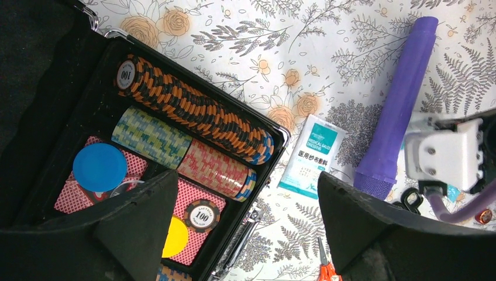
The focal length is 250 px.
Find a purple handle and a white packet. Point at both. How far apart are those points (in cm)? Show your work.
Purple handle: pixel (378, 167), depth ≈ 30.4 cm
White packet: pixel (314, 153), depth ≈ 32.2 cm
Offset in the image plane ≈ 7.5 cm
Depth offset = 32.2 - 30.4 = 1.8 cm
Total distance = √(offset in the image plane² + depth offset²) = √(7.5² + 1.8²) = 7.7 cm
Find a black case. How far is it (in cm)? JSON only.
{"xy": [75, 111], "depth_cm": 22.2}
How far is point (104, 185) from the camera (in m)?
0.255
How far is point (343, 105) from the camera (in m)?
0.322
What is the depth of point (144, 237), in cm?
10.2
